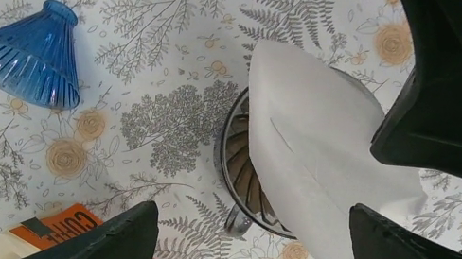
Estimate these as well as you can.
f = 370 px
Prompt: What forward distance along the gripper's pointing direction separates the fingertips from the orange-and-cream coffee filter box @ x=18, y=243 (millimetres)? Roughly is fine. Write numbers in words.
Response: Thirty-five millimetres.

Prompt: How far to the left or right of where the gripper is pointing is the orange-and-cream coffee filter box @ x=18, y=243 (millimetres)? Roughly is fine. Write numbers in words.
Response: One hundred fifty-nine millimetres left.

